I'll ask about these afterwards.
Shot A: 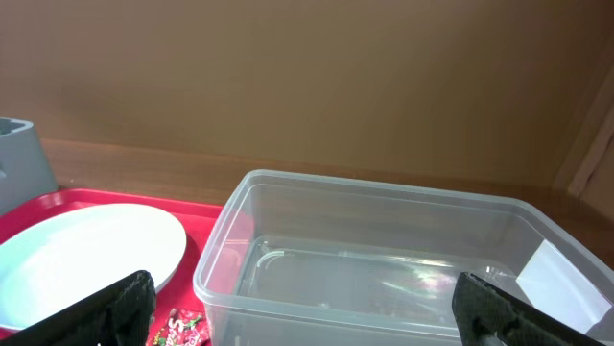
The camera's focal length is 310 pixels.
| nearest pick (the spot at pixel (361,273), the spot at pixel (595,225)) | the spot at pixel (361,273) |
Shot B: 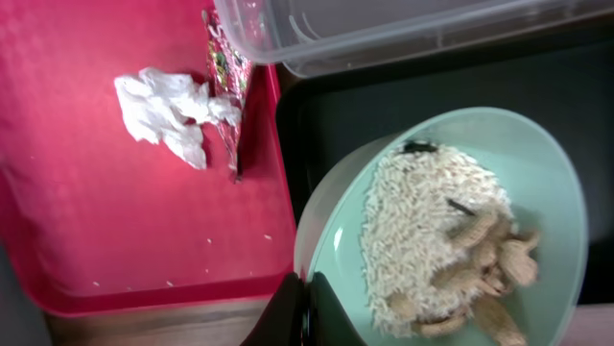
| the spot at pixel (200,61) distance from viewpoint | 25.3 cm |
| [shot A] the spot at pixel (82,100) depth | 58.8 cm |
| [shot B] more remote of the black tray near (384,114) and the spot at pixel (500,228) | the black tray near (384,114) |
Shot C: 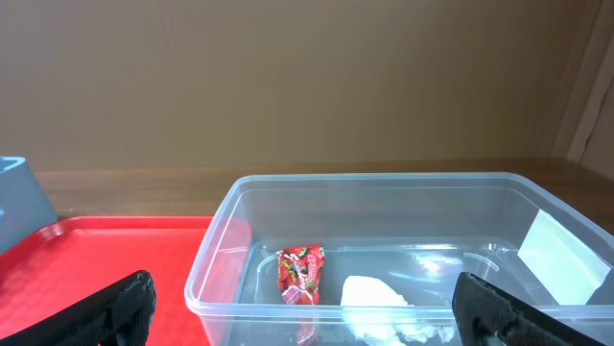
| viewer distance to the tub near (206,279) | 22.5 cm |
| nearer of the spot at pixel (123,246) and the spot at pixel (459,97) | the spot at pixel (123,246) |
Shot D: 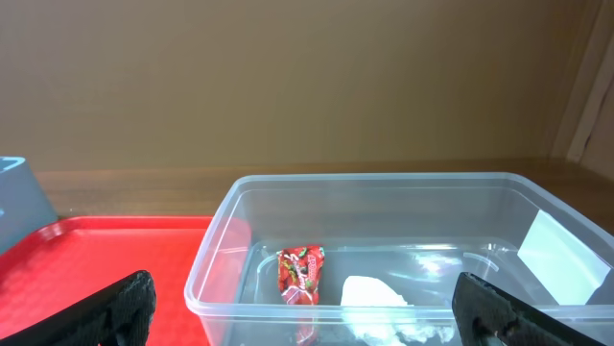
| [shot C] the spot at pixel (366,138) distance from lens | 60.4 cm |
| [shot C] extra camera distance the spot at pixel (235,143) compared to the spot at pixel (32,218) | 18.6 cm |
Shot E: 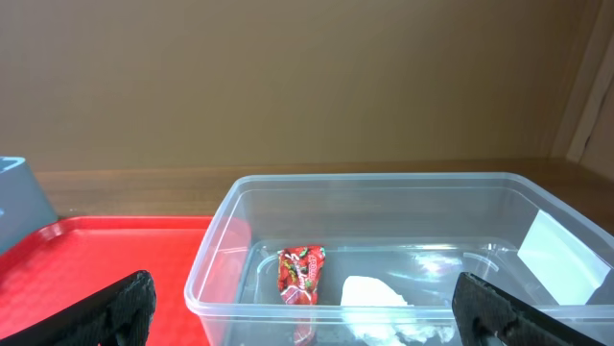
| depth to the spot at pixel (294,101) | 57.2 cm |
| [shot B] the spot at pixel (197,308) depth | 30.3 cm |
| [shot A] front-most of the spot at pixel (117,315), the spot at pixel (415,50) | the spot at pixel (117,315) |
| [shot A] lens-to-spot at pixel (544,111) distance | 56.0 cm |
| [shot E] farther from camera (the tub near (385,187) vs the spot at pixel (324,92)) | the spot at pixel (324,92) |
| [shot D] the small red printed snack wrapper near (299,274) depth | 33.4 cm |
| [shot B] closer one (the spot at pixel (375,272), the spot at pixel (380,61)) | the spot at pixel (375,272) |
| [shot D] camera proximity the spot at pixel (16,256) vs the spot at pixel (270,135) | the spot at pixel (16,256) |
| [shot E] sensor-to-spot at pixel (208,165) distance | 62.8 cm |
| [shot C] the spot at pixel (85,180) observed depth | 58.9 cm |
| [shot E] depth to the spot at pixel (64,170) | 63.2 cm |
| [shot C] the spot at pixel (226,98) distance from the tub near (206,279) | 41.1 cm |
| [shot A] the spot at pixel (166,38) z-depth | 53.3 cm |
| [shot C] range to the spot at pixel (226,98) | 57.0 cm |
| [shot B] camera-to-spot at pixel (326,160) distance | 25.2 cm |
